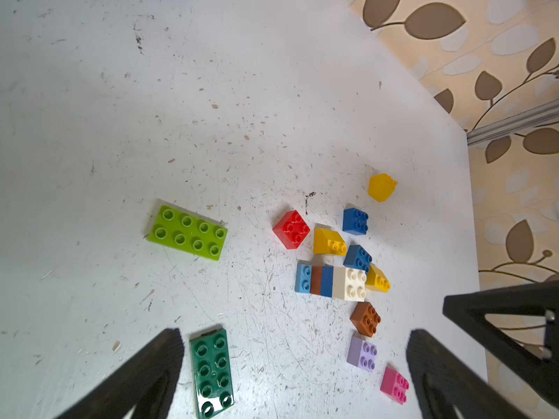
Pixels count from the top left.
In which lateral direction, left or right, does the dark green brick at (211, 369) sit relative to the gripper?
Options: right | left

left

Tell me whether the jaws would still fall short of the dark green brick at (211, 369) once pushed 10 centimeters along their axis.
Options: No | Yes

No

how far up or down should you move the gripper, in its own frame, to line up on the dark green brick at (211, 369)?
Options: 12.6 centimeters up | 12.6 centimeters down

12.6 centimeters down

